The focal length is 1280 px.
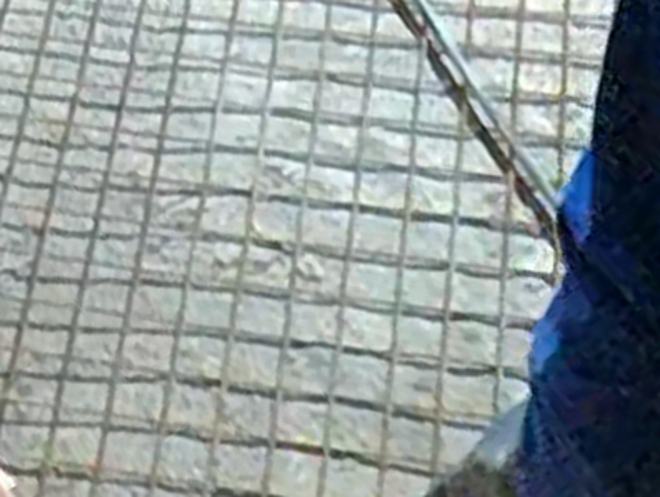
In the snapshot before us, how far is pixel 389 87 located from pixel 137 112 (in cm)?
29.2

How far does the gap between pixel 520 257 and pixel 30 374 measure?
536 mm

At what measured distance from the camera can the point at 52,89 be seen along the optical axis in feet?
4.798

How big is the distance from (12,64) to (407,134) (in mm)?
468

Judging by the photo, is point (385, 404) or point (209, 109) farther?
point (209, 109)

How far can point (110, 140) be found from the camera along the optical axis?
1.431 meters

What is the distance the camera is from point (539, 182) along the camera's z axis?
1.443 m

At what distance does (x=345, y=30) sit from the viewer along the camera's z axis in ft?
4.966

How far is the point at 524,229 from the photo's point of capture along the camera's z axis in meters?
1.421

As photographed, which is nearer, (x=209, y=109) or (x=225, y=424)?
(x=225, y=424)

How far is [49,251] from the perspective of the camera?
1371 mm

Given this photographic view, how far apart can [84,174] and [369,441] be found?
16.90 inches

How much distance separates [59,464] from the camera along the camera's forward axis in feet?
4.193

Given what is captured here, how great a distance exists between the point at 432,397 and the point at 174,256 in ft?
1.021

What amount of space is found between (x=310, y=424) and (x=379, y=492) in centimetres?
9.5

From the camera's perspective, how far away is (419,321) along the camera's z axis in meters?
1.363

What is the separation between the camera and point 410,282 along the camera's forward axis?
1.381m

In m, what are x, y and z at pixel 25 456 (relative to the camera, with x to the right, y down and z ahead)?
(-0.307, 0.210, 1.276)

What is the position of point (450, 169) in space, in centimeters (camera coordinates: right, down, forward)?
(13.4, -8.9, 144.9)

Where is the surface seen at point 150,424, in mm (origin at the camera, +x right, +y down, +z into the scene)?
(-183, 180, 1300)
